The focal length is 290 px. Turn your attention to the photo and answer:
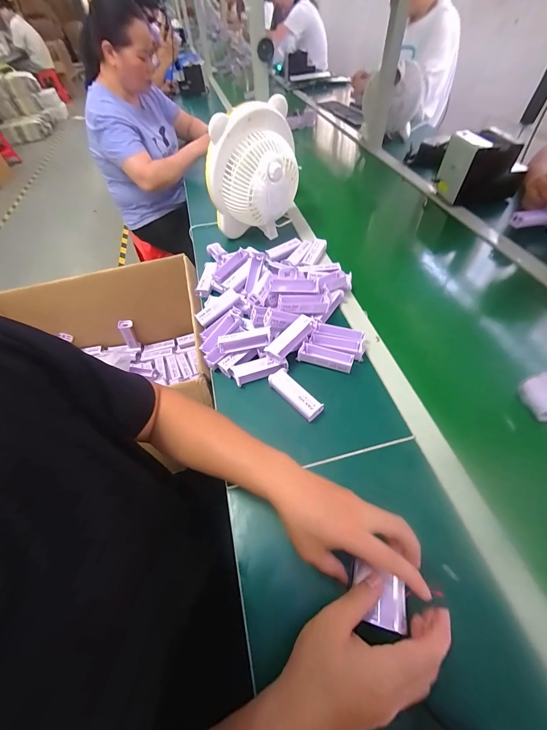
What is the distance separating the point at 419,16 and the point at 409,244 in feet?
3.275

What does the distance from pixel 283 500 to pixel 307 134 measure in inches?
65.67

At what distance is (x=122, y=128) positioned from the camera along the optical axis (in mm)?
993

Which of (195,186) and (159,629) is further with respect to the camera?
(195,186)

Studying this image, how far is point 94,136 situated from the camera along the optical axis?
102.3 cm

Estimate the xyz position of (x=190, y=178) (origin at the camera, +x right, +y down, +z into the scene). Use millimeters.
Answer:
(-335, -751, 1128)

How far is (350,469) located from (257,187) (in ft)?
2.082

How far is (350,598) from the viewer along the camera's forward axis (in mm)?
293

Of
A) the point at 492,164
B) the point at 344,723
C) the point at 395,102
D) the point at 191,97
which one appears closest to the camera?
the point at 344,723

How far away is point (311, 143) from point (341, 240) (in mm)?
508

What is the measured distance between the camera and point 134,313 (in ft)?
2.824

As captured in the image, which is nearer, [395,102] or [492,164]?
[492,164]

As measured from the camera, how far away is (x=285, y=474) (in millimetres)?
340

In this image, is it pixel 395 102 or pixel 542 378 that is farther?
pixel 395 102

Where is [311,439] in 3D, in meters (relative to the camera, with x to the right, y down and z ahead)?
(0.061, 0.120, 0.466)

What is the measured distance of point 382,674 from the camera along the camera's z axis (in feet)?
0.786

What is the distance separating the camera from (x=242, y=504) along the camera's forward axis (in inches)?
16.64

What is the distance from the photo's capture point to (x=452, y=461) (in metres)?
0.437

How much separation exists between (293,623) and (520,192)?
3.700 feet

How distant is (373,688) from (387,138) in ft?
5.102

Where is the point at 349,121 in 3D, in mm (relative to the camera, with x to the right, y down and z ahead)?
(353, -1134, 1315)

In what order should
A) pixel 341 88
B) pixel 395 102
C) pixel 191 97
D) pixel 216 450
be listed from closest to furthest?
pixel 216 450 < pixel 395 102 < pixel 341 88 < pixel 191 97

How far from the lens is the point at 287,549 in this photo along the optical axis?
15.61 inches
